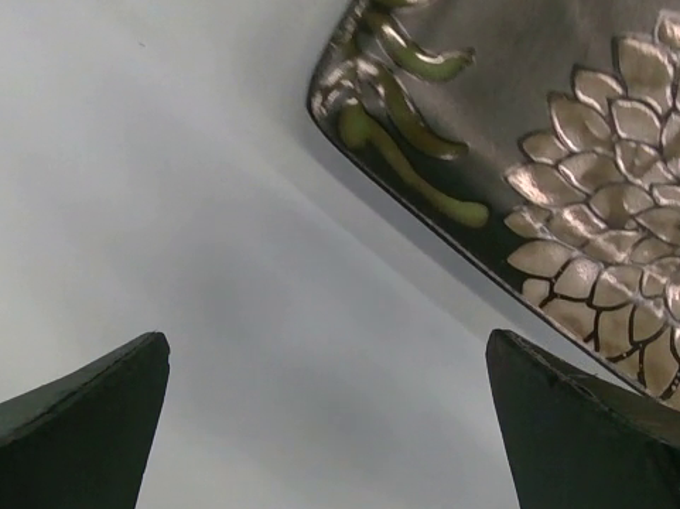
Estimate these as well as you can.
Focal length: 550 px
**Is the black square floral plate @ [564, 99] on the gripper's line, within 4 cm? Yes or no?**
No

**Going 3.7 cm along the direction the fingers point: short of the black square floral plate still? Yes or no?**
Yes

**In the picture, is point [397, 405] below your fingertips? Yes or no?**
Yes

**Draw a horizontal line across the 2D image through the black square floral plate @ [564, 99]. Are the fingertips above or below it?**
Below

